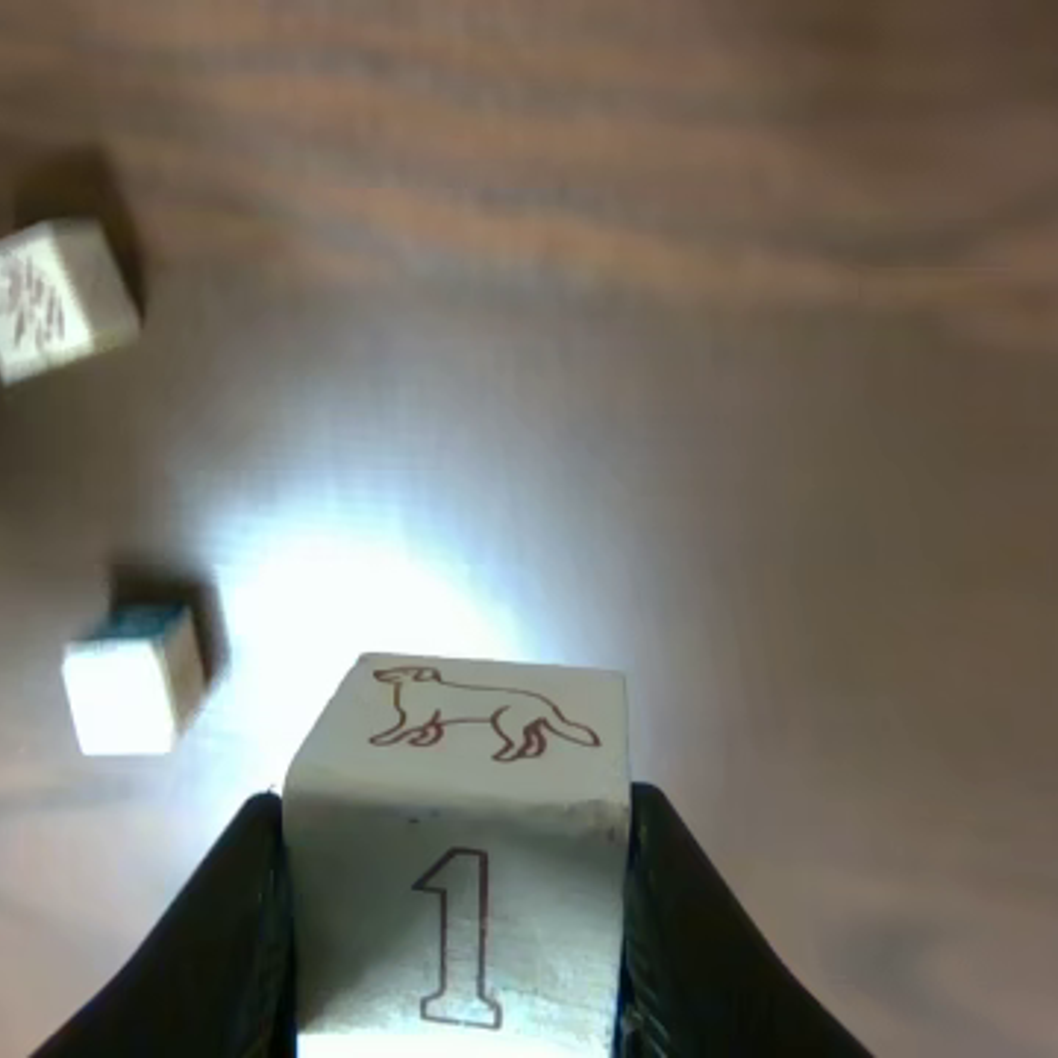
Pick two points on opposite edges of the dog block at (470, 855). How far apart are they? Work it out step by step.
True size ≈ 2.9 cm
Endpoints: (289, 855), (627, 855)
Size in the image = 627 - 289 = 338 px
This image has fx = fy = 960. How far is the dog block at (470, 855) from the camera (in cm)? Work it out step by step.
Distance from the camera = focal length × true size / size in the image = 960 × 2.9 / 338 = 8.2 cm
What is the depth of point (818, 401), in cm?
25.5
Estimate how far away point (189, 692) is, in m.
0.300
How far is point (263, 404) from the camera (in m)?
0.280
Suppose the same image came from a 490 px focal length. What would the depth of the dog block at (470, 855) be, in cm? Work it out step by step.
Distance from the camera = focal length × true size / size in the image = 490 × 2.9 / 338 = 4.2 cm
